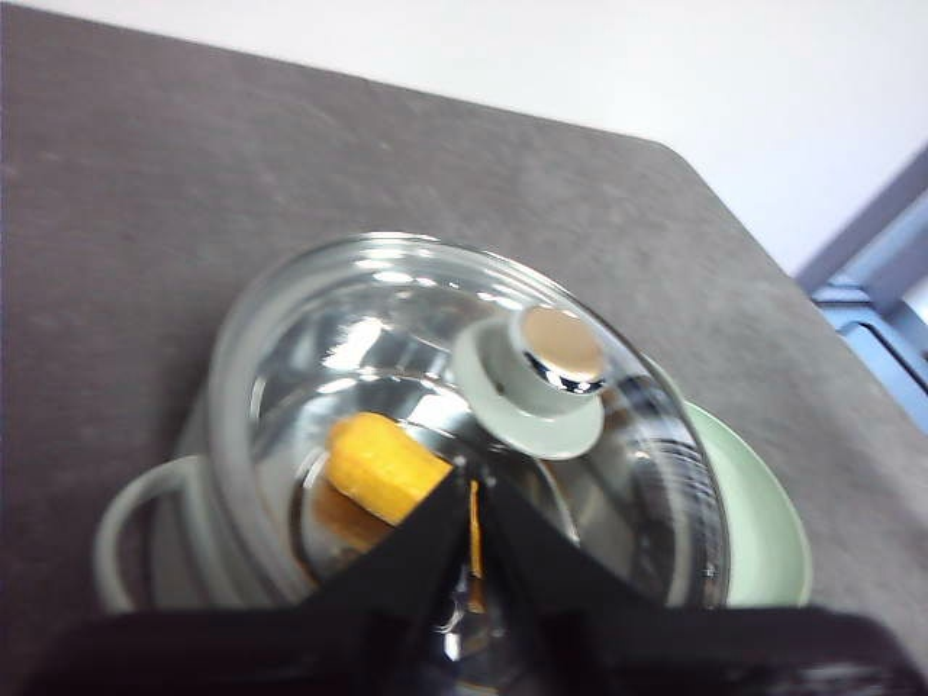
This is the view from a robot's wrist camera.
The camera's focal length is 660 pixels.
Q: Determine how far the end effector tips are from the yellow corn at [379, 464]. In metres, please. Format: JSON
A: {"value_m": 0.181}
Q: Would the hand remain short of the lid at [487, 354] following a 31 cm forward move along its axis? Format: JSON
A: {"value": false}
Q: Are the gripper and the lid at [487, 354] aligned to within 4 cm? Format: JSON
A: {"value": true}
